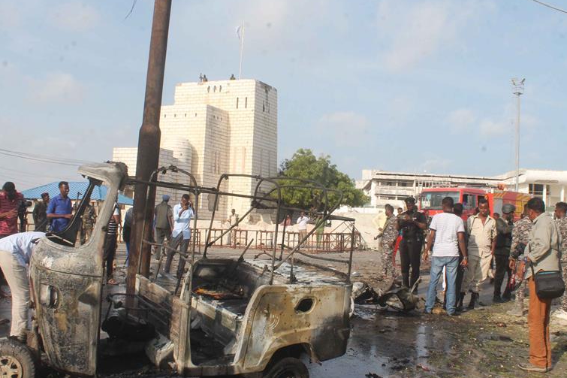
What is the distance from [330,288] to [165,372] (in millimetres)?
1916

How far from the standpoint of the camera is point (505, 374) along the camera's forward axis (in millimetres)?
5807

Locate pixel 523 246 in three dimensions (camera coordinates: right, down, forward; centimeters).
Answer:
(424, 102, 924)

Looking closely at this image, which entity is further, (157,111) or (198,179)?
(198,179)

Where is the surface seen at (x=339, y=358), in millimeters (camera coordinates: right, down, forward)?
(666, 2009, 6195)

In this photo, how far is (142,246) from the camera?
5.77 metres

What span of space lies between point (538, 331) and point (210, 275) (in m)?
3.93

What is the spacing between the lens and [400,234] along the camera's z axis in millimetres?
11425

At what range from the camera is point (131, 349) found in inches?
208

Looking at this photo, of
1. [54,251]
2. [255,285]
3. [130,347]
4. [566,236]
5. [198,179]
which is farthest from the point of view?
[198,179]

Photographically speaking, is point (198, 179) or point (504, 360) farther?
point (198, 179)

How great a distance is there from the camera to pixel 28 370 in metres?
4.32

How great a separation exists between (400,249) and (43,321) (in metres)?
7.31

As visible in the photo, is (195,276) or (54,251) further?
(195,276)

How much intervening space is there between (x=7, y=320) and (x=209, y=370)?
13.5ft

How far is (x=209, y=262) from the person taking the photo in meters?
6.66

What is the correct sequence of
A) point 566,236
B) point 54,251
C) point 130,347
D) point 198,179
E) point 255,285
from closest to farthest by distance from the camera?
point 54,251, point 130,347, point 255,285, point 566,236, point 198,179

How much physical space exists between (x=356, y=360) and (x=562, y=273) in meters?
4.52

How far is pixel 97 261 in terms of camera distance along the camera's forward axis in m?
4.29

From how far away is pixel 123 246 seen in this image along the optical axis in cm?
2041

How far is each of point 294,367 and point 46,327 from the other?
2.15 meters

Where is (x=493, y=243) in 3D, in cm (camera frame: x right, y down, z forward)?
(414, 108, 1028)

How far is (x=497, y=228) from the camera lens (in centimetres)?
1059
